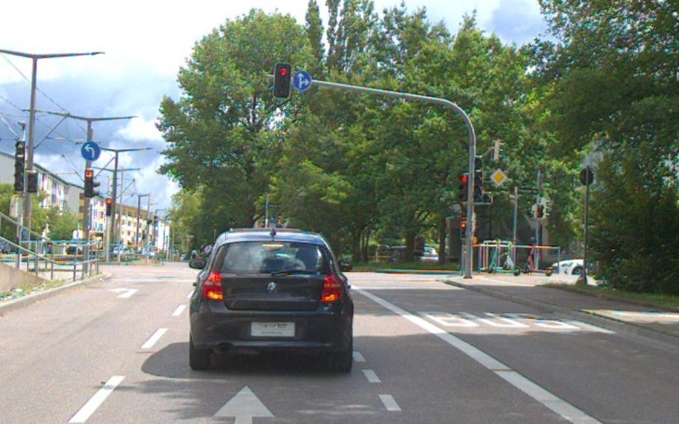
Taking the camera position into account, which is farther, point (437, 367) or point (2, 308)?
point (2, 308)

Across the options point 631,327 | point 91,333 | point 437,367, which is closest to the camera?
point 437,367

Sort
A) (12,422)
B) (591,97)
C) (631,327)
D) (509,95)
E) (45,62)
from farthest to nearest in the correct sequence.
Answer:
(509,95) → (45,62) → (591,97) → (631,327) → (12,422)

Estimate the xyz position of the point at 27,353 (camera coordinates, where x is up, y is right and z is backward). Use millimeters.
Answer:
(-1554, -3596, -15323)

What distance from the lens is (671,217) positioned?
33.2 m

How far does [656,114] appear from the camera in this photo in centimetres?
2537

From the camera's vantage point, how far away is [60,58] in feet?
212

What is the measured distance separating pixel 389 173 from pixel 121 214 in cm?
1546

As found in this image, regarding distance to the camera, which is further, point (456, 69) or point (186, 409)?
point (456, 69)

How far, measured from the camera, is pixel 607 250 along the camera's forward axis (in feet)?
114

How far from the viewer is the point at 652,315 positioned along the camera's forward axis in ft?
73.4

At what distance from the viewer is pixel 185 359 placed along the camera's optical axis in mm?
14903

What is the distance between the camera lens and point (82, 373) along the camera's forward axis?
1346 cm

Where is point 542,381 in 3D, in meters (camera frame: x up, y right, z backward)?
(-1.62, 2.03, -13.38)

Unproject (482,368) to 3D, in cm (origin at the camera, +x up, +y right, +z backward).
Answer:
(-162, 155, -1452)

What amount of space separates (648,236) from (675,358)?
17.0m

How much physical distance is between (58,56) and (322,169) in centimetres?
1855

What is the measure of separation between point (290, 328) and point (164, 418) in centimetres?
289

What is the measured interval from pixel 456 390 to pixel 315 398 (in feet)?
5.15

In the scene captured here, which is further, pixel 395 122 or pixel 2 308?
pixel 395 122

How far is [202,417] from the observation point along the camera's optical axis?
34.6 ft

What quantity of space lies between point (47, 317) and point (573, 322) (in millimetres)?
8572

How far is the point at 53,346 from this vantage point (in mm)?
16123
